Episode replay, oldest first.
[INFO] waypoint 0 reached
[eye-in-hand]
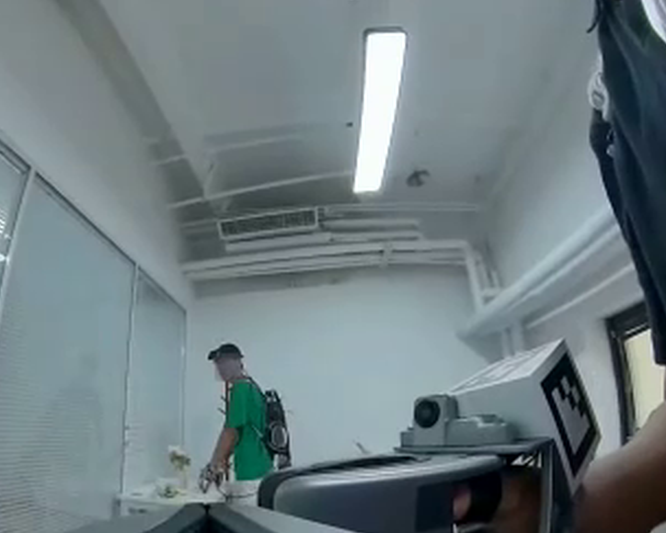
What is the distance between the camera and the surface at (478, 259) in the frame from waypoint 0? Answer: Around 322 centimetres.
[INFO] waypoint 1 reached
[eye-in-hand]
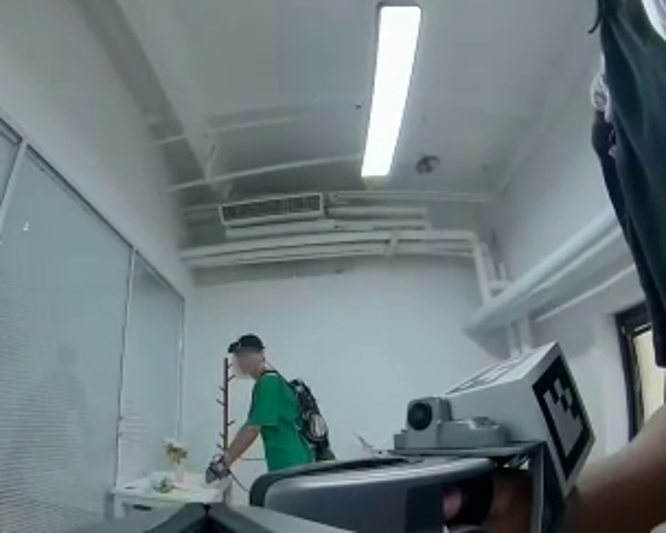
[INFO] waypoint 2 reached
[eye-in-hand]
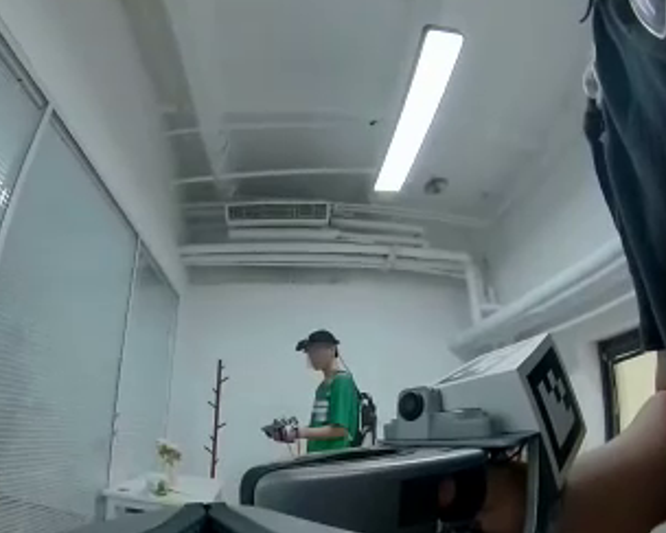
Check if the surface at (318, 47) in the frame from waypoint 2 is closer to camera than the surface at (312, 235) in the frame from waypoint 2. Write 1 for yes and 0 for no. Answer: 1
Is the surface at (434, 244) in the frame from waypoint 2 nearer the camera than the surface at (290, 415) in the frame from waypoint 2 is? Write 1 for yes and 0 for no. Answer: 0
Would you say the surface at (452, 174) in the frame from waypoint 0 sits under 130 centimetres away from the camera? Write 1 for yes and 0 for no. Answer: 0
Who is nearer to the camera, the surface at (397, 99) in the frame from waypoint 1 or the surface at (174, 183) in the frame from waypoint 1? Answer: The surface at (397, 99) in the frame from waypoint 1 is closer to the camera.
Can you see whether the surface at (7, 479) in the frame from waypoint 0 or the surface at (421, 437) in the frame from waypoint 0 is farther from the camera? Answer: The more distant is the surface at (7, 479) in the frame from waypoint 0.
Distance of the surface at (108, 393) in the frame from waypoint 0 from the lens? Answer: Looks like 146 centimetres.
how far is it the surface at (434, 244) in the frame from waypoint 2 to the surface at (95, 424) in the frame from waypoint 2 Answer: Roughly 324 centimetres.
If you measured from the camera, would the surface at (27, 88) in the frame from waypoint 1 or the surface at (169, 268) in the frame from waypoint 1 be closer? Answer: Looks like the surface at (27, 88) in the frame from waypoint 1.
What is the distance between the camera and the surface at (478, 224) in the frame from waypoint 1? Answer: Somewhere near 340 centimetres.
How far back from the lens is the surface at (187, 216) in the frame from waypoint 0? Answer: About 326 centimetres from the camera.
